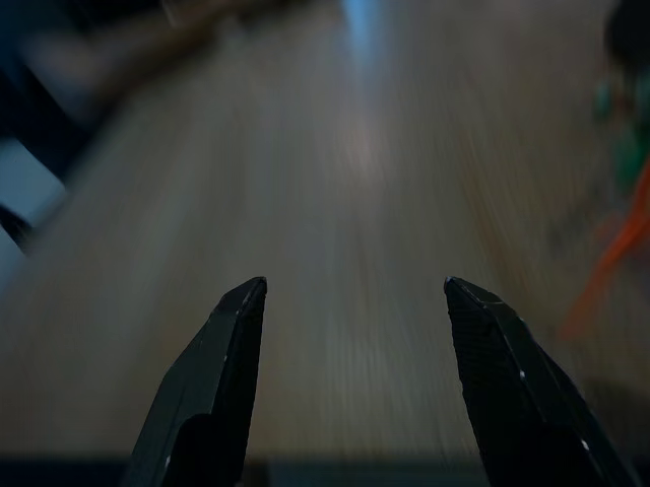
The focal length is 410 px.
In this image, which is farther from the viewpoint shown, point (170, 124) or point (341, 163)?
point (170, 124)

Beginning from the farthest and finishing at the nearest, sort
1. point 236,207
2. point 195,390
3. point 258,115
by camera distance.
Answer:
point 258,115 → point 236,207 → point 195,390

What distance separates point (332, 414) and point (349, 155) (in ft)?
0.690

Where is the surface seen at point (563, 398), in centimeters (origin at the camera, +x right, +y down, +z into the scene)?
(4.0, 2.6, 6.7)

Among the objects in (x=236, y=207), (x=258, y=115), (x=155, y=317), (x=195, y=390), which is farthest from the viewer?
(x=258, y=115)

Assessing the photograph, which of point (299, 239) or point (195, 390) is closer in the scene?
point (195, 390)

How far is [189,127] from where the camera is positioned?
0.413m

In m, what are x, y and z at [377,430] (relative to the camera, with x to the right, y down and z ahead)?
(0.024, 0.083, 0.182)

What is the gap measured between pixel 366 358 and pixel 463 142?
202 millimetres

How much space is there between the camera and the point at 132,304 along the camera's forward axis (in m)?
0.255

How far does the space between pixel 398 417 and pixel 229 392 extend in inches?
5.22

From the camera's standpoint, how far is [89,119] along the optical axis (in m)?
0.483

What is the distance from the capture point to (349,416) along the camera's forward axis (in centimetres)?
18.6

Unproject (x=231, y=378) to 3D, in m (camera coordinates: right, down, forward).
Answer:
(-0.017, 0.024, 0.074)

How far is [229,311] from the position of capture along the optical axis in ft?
0.288

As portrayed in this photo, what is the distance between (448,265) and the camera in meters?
0.242

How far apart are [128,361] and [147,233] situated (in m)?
0.111

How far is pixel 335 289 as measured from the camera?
0.242 m

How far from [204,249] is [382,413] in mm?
164

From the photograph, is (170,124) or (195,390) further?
(170,124)

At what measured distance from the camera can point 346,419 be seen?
18.5cm

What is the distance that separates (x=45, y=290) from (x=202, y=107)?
0.821 ft

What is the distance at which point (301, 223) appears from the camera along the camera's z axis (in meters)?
0.287
